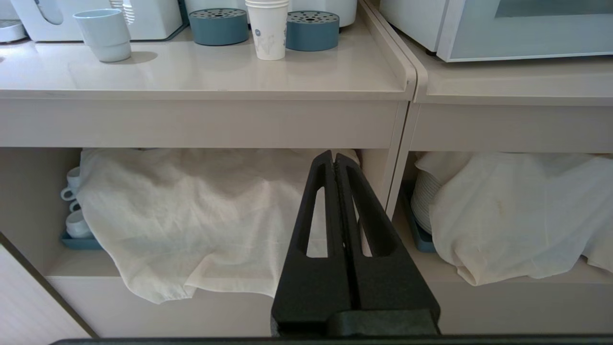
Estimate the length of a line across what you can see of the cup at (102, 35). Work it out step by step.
True size: about 7.3 cm
Edge pixels: (84, 41), (127, 28)
Size in pixels = sqrt((127 - 84)^2 + (41 - 28)^2) = 45 px
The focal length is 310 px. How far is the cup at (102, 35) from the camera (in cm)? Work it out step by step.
Distance from the camera = focal length * true size / size in pixels = 310 * 7.3 / 45 = 50.3 cm
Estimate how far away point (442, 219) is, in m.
0.746
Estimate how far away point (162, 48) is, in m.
0.626
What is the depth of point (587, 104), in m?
0.461
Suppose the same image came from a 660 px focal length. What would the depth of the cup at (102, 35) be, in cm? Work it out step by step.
Distance from the camera = focal length * true size / size in pixels = 660 * 7.3 / 45 = 107.1 cm
